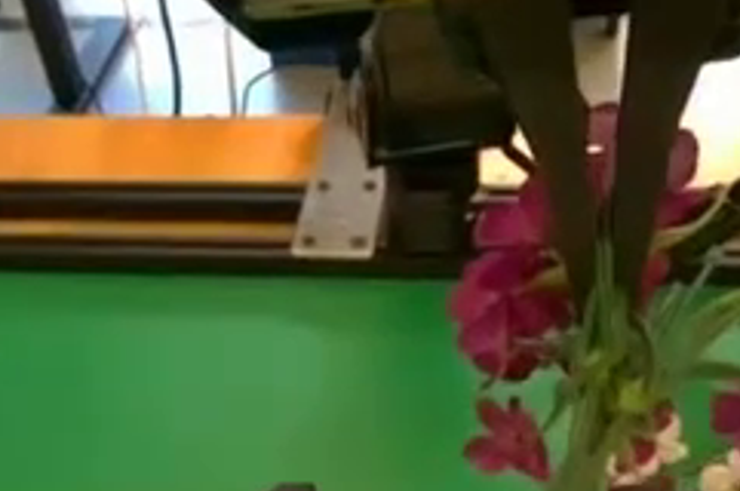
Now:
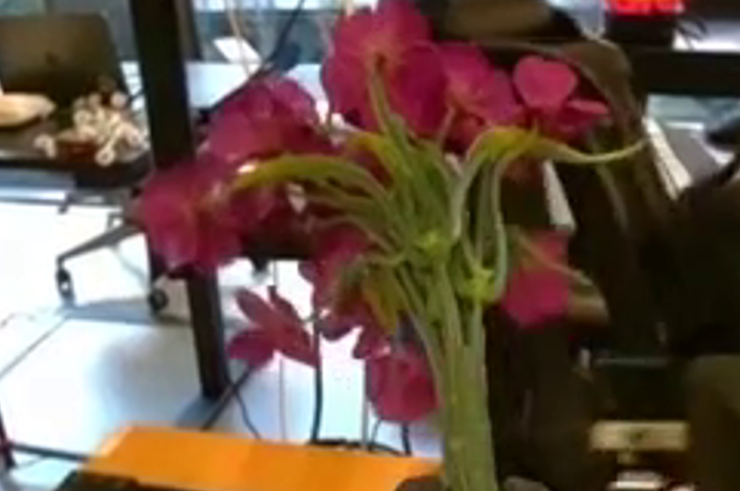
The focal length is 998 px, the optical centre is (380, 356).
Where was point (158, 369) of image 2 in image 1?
[1, 81]
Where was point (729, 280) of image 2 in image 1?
moved
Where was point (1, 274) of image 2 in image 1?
out of view
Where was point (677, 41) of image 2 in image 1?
out of view
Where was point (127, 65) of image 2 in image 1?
out of view
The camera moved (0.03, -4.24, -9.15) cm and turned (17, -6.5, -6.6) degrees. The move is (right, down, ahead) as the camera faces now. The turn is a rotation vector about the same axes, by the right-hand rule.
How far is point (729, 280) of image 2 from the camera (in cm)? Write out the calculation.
In image 1: it moved, so can't triangulate
Depth ~ 44.5 cm
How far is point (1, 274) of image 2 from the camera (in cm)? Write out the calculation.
In image 1: out of view, so can't triangulate
Depth ~ 335.5 cm
